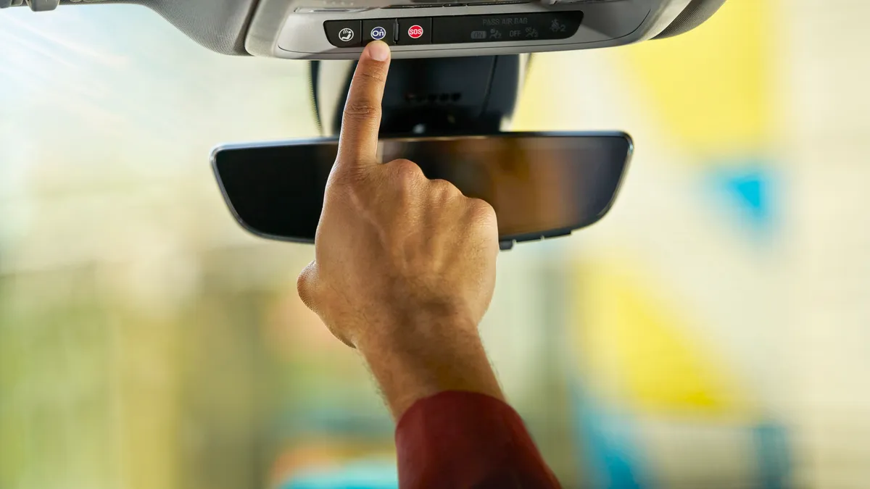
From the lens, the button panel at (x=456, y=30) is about 44 cm away.
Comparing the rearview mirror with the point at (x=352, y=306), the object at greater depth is the rearview mirror.
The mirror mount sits 55 cm from the camera.
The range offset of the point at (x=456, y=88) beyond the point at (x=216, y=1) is 14 cm.
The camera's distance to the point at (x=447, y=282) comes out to 42 cm.
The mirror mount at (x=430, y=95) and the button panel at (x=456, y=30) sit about 11 cm from each other.
